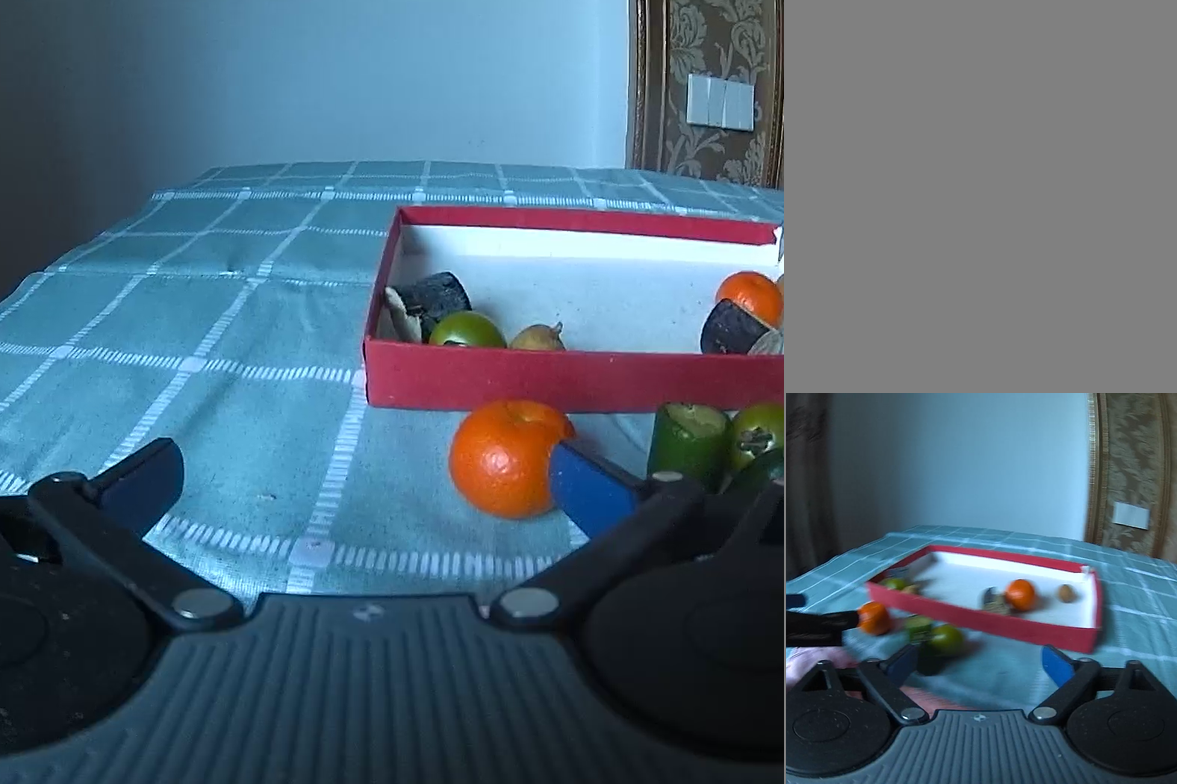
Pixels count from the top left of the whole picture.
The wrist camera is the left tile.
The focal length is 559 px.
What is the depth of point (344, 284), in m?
0.359
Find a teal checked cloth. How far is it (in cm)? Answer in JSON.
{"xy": [144, 359], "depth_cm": 28.4}
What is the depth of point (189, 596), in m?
0.062
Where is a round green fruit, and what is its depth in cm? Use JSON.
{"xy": [467, 330], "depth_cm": 23.7}
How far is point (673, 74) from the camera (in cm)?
78.7
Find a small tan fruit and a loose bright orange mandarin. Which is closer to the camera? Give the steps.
Small tan fruit: at (538, 337), depth ≈ 23.1 cm
Loose bright orange mandarin: at (507, 459), depth ≈ 16.8 cm
Depths: 16.8 < 23.1
Answer: loose bright orange mandarin
